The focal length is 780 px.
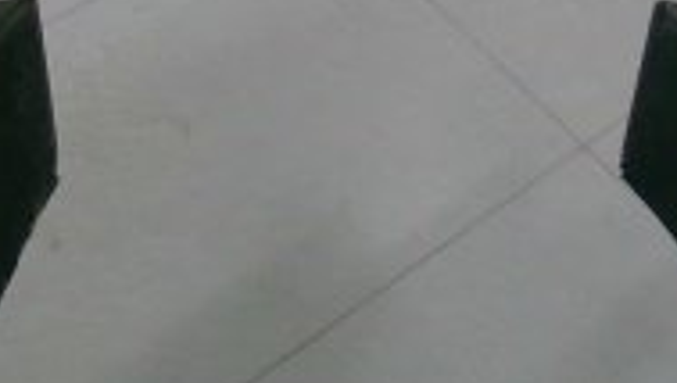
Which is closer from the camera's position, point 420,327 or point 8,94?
point 8,94

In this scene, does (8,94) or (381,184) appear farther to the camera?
(381,184)

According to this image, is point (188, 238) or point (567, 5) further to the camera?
point (567, 5)

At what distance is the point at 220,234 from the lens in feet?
0.477

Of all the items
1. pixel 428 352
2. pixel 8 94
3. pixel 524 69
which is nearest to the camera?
pixel 8 94

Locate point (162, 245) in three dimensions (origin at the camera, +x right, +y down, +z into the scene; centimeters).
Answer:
(-3.3, 1.0, 14.4)

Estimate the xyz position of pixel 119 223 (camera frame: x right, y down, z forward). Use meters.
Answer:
(-0.041, 0.006, 0.146)

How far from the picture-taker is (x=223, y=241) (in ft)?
0.475

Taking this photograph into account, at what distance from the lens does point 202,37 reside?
166 millimetres

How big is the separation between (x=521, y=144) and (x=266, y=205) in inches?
2.01

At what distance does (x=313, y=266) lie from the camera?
5.62 inches

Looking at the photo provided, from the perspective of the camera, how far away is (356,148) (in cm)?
15.4

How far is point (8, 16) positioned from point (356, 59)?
0.281ft

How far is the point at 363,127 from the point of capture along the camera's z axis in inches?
6.14

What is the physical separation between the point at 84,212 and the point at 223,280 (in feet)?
0.101

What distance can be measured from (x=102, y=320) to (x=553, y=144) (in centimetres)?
9.1

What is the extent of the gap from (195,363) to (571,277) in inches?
2.66

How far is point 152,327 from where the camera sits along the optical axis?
0.137 metres

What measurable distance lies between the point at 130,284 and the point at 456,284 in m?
0.058

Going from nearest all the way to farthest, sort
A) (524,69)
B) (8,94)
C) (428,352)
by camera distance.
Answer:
(8,94)
(428,352)
(524,69)

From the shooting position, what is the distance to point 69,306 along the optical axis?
0.139 meters

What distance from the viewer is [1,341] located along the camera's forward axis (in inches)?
5.34

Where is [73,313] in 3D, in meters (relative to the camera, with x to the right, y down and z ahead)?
(-0.047, 0.022, 0.138)
